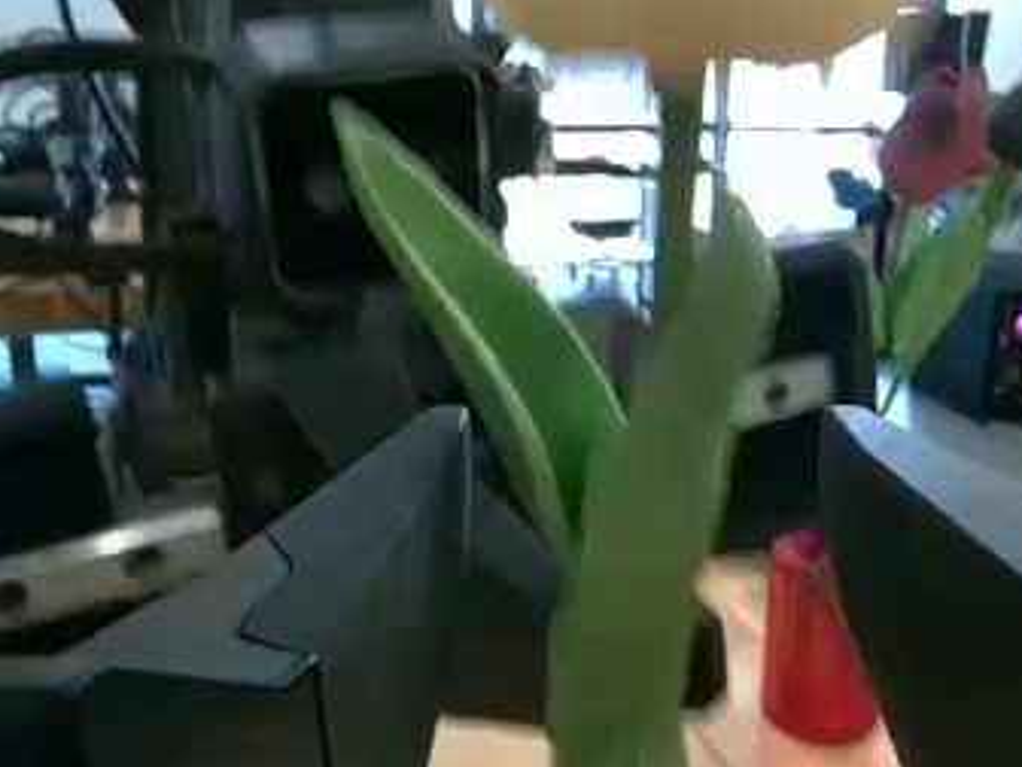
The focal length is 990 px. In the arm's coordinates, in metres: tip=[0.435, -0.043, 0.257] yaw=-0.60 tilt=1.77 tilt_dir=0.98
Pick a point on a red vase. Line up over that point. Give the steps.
Red vase: at (819, 707)
Spot straight below the gripper: (659, 668)
Error right in the picture ≈ 0.114 m
Error up in the picture ≈ 0.330 m (as if seen from straight overhead; perspective puts the point's pixel below the landing spot)
Picture right, in the arm's axes = (cos(yaw), sin(yaw)) = (cos(-0.60), sin(-0.60)) = (0.825, -0.565)
Picture up, in the arm's axes = (-sin(yaw), cos(yaw)) = (0.565, 0.825)
Move = error right * picture right + error up * picture up = 0.114 * (0.825, -0.565) + 0.330 * (0.565, 0.825) = (0.280, 0.208) m
Goal = tip + move = (0.435, -0.043) + (0.280, 0.208) = (0.715, 0.165) m
Distance to move = sqrt(0.280^2 + 0.208^2) = 0.349 m
Lined up before moving (within 0.02 m)? 0.349 >= 0.02, so no
